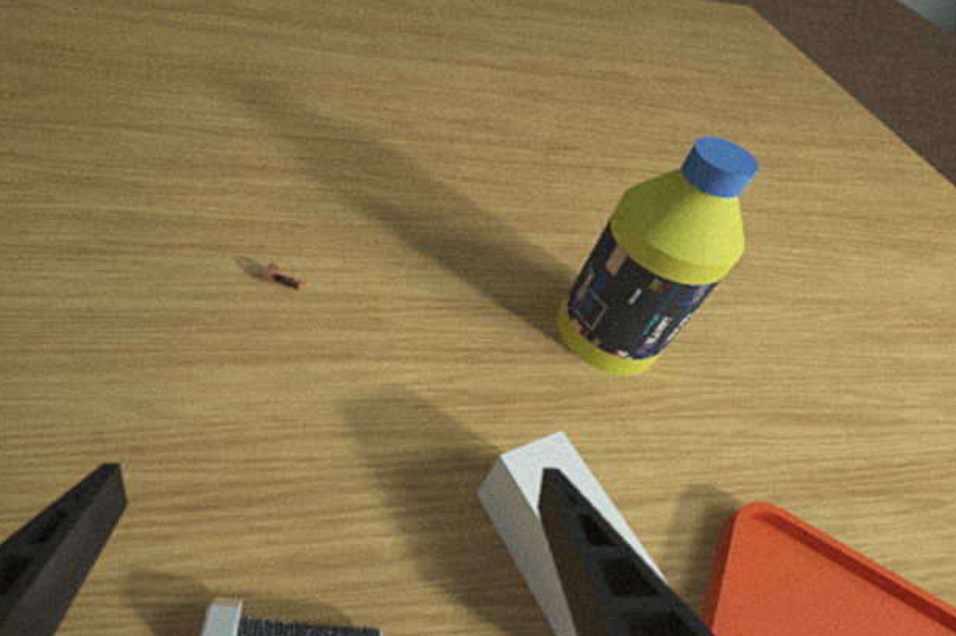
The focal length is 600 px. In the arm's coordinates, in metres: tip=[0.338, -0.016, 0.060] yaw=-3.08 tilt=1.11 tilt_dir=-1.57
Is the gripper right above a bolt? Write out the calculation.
Bolt: at (253, 632)
Going straight down, the gripper lands at: (309, 618)
Offset right in the picture ≈ -0.020 m
Offset up in the picture ≈ -0.009 m
Picture right, in the arm's axes = (cos(yaw), sin(yaw)) = (cos(-3.08), sin(-3.08)) = (-0.998, -0.062)
Picture up, in the arm's axes = (-sin(yaw), cos(yaw)) = (0.062, -0.998)
Move = offset right × picture right + offset up × picture up = -0.020 × (-0.998, -0.062) + (-0.009) × (0.062, -0.998) = (0.019, 0.010) m
Target = tip + move = (0.338, -0.016) + (0.019, 0.010) = (0.357, -0.006) m
Length of the move = √(0.019² + 0.010²) = 0.021 m
Lined up (within 0.02 m)? 0.021 ≥ 0.02, so no
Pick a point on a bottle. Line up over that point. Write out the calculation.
Bottle: at (658, 259)
Going straight down, the gripper lands at: (309, 618)
Offset right in the picture ≈ 0.150 m
Offset up in the picture ≈ 0.144 m
Picture right, in the arm's axes = (cos(yaw), sin(yaw)) = (cos(-3.08), sin(-3.08)) = (-0.998, -0.062)
Picture up, in the arm's axes = (-sin(yaw), cos(yaw)) = (0.062, -0.998)
Move = offset right × picture right + offset up × picture up = 0.150 × (-0.998, -0.062) + 0.144 × (0.062, -0.998) = (-0.141, -0.153) m
Target = tip + move = (0.338, -0.016) + (-0.141, -0.153) = (0.197, -0.169) m
Length of the move = √((-0.141)² + (-0.153)²) = 0.208 m
Lined up already (within 0.02 m)? 0.208 ≥ 0.02, so no
